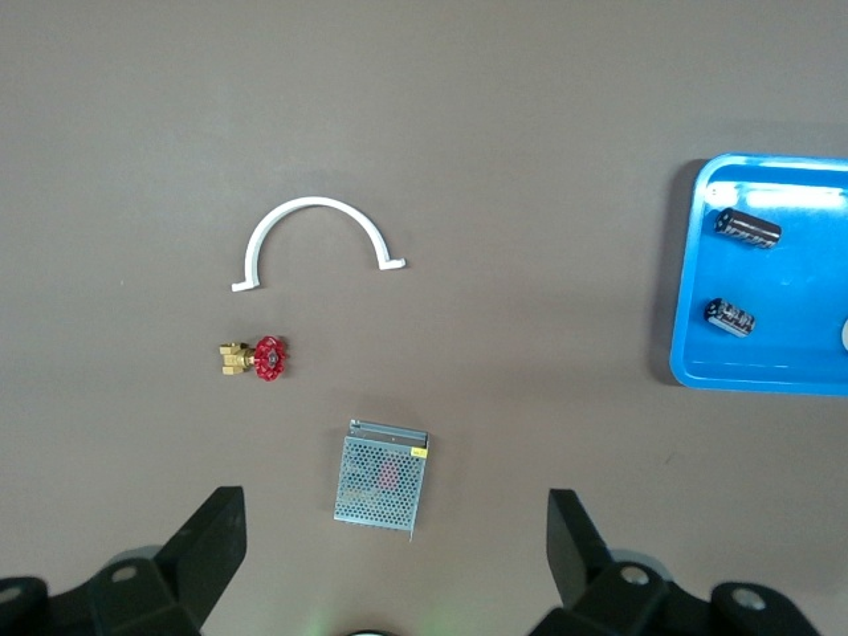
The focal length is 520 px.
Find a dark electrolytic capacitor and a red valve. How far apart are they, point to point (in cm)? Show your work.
Dark electrolytic capacitor: pixel (734, 224), depth ≈ 55.7 cm
Red valve: pixel (269, 357), depth ≈ 58.8 cm
Offset across the image ≈ 53.7 cm
Depth offset = 58.8 − 55.7 = 3.1 cm
Total distance = √(offset across the image² + depth offset²) = √(53.7² + 3.1²) = 53.8 cm
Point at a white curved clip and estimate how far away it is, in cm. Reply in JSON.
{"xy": [310, 202], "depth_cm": 57.6}
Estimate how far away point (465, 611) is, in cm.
67.9
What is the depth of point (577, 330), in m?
0.61
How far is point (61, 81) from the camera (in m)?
0.57
